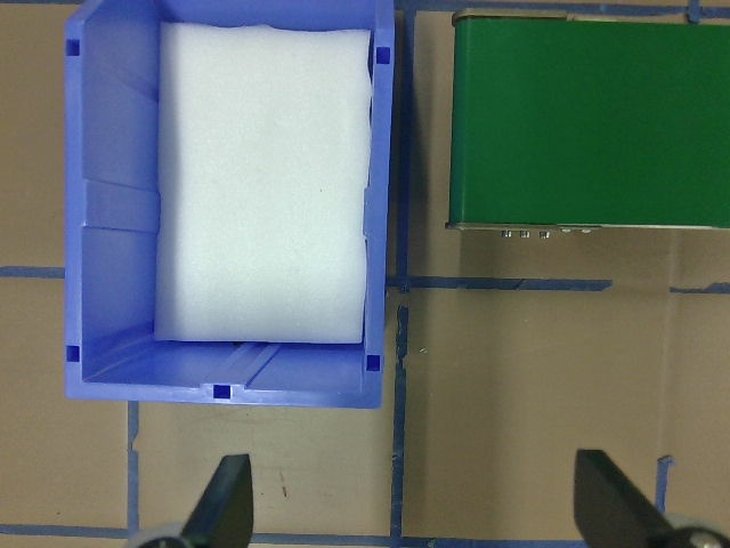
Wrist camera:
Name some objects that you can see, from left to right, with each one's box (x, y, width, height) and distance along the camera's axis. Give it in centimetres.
1. blue plastic bin: [65, 0, 330, 408]; 35.6 cm
2. white foam sheet: [155, 24, 217, 320]; 42.7 cm
3. green metal box: [448, 10, 282, 218]; 38.6 cm

